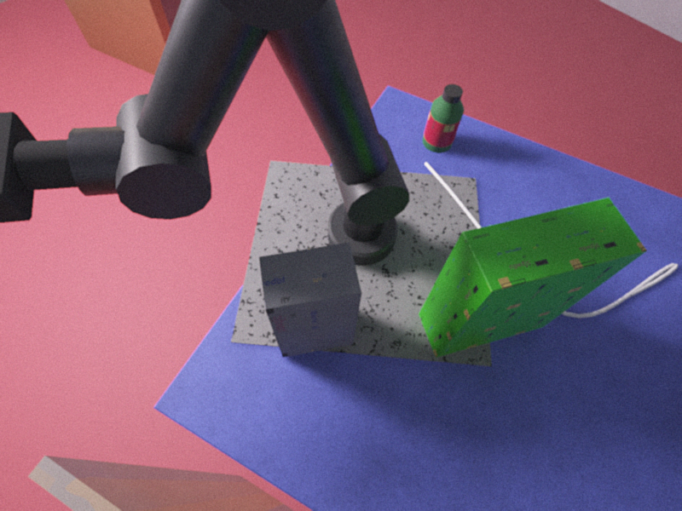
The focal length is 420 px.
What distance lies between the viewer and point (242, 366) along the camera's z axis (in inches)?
21.74

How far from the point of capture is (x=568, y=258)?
0.387 meters

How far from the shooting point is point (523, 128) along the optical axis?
198.6 cm

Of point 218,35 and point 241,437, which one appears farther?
point 241,437

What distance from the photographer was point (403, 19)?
7.783 ft

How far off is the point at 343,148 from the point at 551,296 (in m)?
0.269

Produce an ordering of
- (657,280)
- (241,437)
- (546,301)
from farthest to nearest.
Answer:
(657,280)
(241,437)
(546,301)

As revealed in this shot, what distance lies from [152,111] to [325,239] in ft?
1.138

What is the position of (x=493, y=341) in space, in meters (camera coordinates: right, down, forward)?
(0.208, 0.117, 0.572)

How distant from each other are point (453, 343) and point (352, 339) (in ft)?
0.416

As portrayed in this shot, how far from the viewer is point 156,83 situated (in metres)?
0.326

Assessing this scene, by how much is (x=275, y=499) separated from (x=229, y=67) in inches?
48.71

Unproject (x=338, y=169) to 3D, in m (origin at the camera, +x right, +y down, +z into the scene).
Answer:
(-0.002, -0.096, 0.472)

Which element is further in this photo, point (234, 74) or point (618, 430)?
point (618, 430)

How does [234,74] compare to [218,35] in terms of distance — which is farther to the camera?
[234,74]

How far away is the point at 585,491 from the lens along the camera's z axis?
19.41 inches

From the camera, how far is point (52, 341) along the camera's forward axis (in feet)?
4.718

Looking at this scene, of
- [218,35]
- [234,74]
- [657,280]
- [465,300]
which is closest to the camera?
[218,35]

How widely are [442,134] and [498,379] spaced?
39.7 centimetres

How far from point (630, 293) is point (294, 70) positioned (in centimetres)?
57.4

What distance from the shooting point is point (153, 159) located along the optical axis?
343mm

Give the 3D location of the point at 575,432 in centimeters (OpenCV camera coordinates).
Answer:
(29.4, 22.1, 52.4)

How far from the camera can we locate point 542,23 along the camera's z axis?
2388 millimetres
